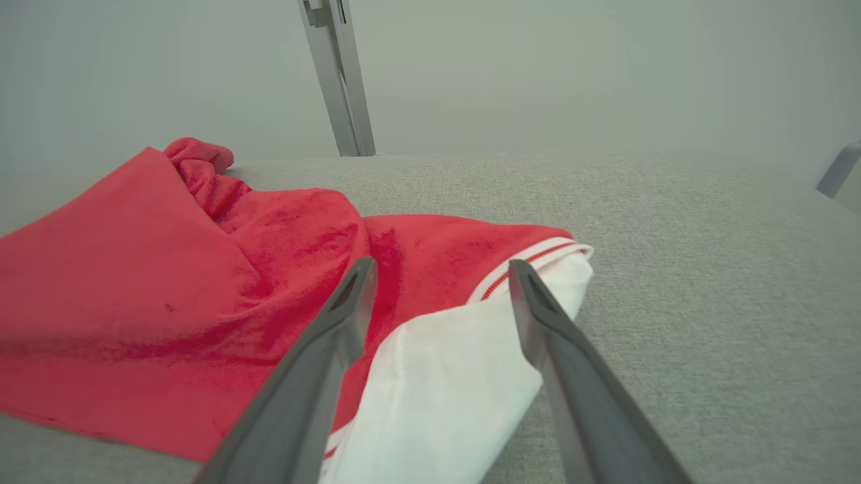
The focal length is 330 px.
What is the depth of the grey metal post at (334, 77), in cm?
59.9
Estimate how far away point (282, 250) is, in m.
0.199
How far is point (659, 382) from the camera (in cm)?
14.5
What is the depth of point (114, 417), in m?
0.142
